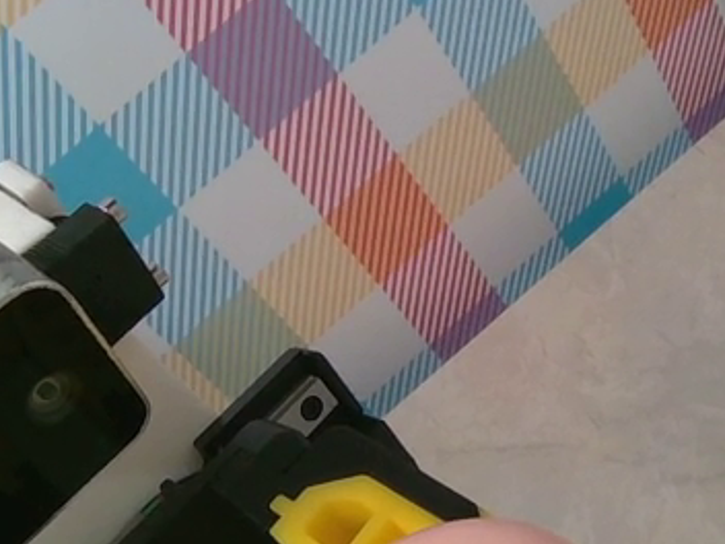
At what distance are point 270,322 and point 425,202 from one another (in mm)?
179

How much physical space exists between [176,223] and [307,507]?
1.869 ft

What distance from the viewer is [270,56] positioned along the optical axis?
678 millimetres

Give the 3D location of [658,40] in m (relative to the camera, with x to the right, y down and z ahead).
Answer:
(0.289, -0.226, 0.785)

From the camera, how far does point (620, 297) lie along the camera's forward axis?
2.164ft

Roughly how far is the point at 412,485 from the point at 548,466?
1.496 ft

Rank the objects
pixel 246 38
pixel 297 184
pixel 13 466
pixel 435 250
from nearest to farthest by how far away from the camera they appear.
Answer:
1. pixel 13 466
2. pixel 246 38
3. pixel 297 184
4. pixel 435 250

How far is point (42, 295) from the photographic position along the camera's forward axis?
0.419 ft

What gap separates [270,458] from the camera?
160mm

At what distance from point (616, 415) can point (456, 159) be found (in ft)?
0.970

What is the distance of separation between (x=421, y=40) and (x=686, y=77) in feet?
0.965

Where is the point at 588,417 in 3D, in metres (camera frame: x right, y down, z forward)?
(0.168, 0.108, 0.584)

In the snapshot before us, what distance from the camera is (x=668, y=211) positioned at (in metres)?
0.706

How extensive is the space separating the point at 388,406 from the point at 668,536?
0.385 meters

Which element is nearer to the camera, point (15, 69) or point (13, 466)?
point (13, 466)

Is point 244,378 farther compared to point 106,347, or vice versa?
point 244,378

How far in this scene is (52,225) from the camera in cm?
15.1

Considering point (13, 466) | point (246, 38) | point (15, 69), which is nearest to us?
point (13, 466)

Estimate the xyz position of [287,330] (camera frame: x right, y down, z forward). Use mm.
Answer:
(-68, 55, 754)

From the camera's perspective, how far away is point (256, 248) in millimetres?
721

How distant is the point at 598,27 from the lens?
76.1 cm

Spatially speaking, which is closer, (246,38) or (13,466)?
(13,466)

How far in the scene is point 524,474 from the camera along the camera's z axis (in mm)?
580
